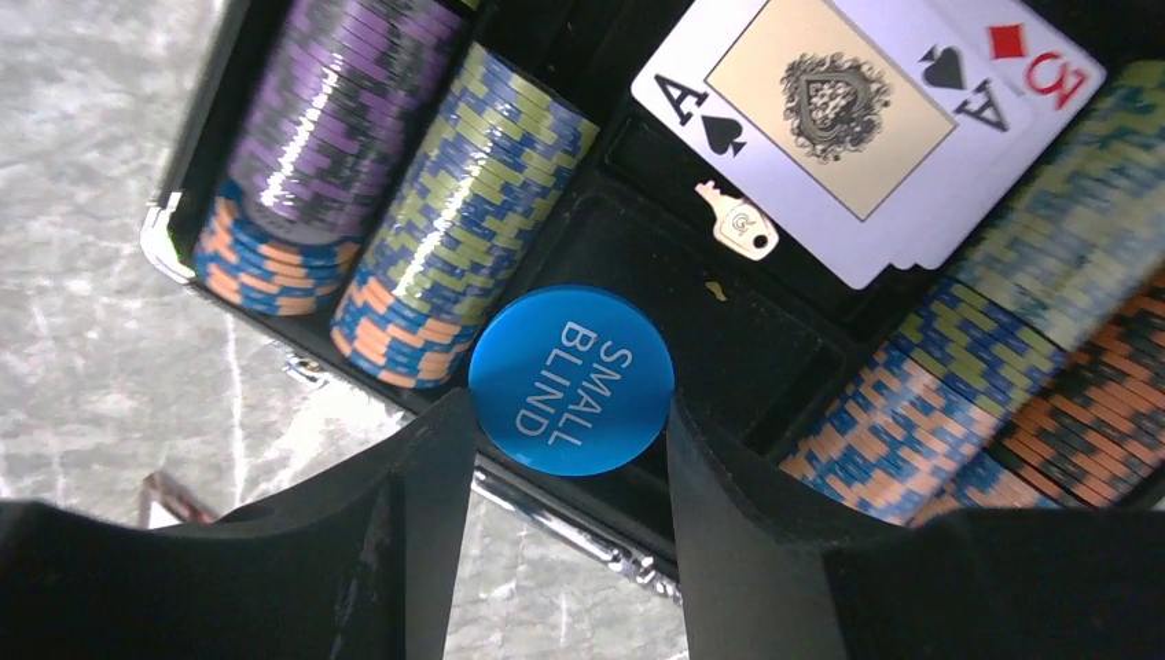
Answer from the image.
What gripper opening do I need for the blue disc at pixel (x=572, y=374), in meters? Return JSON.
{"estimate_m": 0.048}
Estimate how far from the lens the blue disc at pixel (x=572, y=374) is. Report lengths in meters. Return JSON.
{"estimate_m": 0.138}
